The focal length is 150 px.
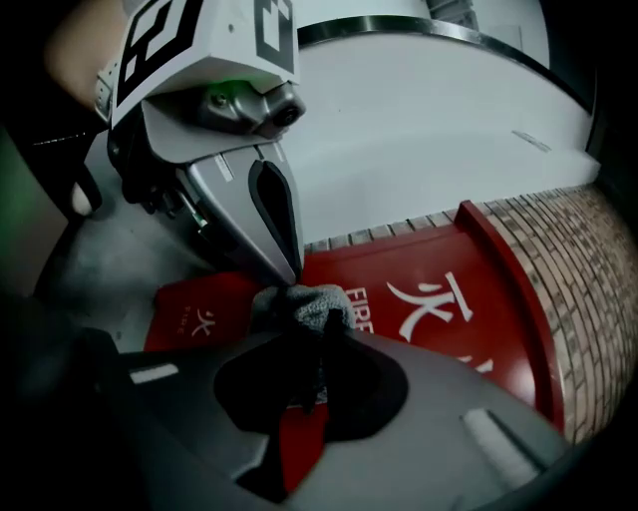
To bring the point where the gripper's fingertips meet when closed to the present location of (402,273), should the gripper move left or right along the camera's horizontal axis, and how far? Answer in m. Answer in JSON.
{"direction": "right", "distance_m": 0.083}

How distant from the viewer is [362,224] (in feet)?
1.37

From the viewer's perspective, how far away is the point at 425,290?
0.349 feet

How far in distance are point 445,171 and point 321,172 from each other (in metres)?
0.36

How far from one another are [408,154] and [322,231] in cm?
32.3

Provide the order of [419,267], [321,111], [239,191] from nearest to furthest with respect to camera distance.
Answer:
[239,191]
[419,267]
[321,111]

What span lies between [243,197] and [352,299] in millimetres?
111

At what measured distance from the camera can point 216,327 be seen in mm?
149

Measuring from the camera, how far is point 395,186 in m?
0.36

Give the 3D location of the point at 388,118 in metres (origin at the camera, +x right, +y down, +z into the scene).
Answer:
(0.190, -0.352, 0.302)

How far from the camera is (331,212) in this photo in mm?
399

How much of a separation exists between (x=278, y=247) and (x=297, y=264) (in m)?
0.03

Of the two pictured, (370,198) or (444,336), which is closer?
(444,336)

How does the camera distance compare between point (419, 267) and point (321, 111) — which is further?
point (321, 111)

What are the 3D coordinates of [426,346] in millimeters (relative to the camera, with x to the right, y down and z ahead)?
(78, 69, 83)

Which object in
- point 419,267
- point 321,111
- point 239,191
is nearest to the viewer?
point 239,191

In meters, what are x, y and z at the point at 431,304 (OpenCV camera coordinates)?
(0.090, 0.043, 0.098)

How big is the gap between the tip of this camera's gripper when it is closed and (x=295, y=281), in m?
0.03

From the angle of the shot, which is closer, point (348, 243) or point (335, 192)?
point (335, 192)

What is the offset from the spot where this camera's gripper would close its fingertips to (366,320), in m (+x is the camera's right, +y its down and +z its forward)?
(0.046, 0.003, 0.003)

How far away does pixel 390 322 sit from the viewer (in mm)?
103

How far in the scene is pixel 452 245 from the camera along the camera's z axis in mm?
120

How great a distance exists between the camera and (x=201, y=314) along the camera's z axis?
16.7 cm

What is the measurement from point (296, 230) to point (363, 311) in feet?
0.28

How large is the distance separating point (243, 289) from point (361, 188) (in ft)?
1.15

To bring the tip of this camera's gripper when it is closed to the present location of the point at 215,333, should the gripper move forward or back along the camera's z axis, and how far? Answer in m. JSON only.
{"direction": "forward", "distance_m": 0.037}

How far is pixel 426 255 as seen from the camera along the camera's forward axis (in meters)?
0.12
